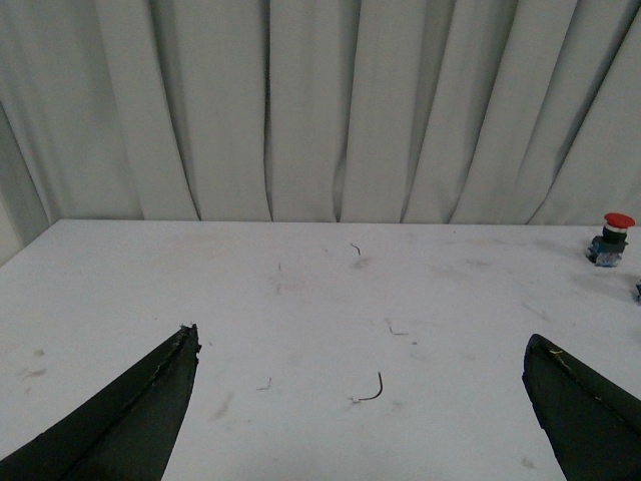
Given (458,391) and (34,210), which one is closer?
(458,391)

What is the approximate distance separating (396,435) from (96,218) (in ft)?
1.98

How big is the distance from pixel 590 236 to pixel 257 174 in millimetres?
574

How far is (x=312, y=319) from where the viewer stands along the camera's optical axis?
0.49 m

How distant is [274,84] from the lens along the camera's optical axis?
55.2 centimetres

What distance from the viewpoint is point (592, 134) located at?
23.56 inches

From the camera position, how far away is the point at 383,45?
1.706 ft

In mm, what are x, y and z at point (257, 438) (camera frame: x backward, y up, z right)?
(-350, -169, -55)

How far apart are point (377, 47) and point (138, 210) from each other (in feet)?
1.51

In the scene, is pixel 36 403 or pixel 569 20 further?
pixel 569 20

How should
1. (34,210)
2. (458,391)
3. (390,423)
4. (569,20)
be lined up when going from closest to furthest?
(390,423), (458,391), (569,20), (34,210)

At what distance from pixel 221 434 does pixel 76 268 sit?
1.203ft

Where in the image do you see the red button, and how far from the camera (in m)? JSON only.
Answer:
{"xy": [611, 235], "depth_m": 0.578}

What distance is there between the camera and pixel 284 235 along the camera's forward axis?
65.6cm

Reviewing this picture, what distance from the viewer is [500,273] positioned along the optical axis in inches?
22.89

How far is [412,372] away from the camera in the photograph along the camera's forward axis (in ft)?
1.38

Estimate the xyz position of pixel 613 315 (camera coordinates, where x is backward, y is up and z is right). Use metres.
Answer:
(-0.506, -0.088, 0.374)

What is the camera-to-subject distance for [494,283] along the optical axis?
1.843 feet
